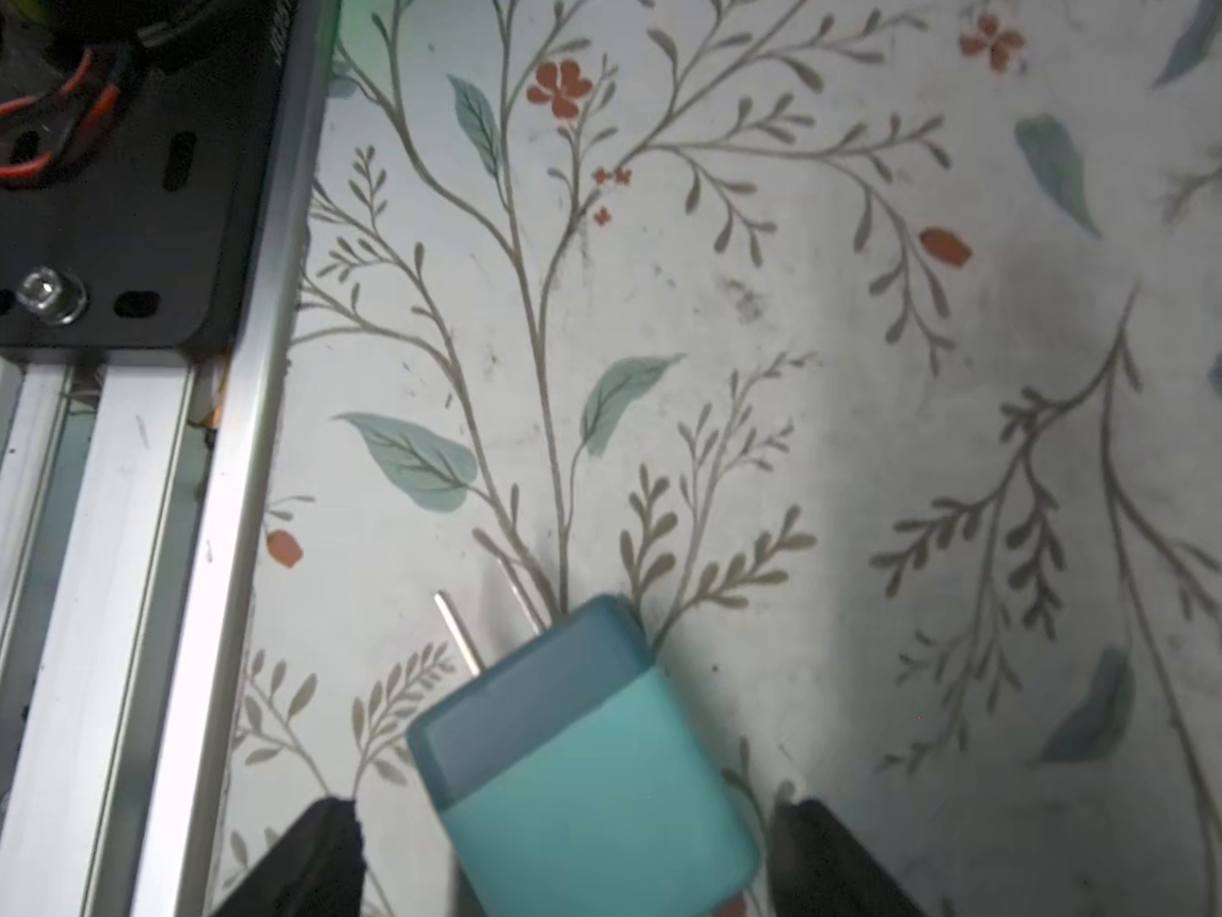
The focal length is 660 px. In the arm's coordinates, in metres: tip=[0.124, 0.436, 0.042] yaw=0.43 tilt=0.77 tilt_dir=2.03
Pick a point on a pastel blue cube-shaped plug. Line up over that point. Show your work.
Pastel blue cube-shaped plug: at (604, 846)
Going straight down, the gripper lands at: (581, 831)
Gap right in the image ≈ 0.004 m
Gap up in the image ≈ -0.002 m
Image right, in the arm's axes = (cos(yaw), sin(yaw)) = (cos(0.43), sin(0.43)) = (0.909, 0.417)
Image up, in the arm's axes = (-sin(yaw), cos(yaw)) = (-0.417, 0.909)
Move = gap right × image right + gap up × image up = 0.004 × (0.909, 0.417) + (-0.002) × (-0.417, 0.909) = (0.004, 0.000) m
Goal = tip + move = (0.124, 0.436) + (0.004, 0.000) = (0.128, 0.436) m
Length of the move = √(0.004² + 0.000²) = 0.004 m
Lined up to begin with (within 0.02 m)? 0.004 < 0.02, so yes
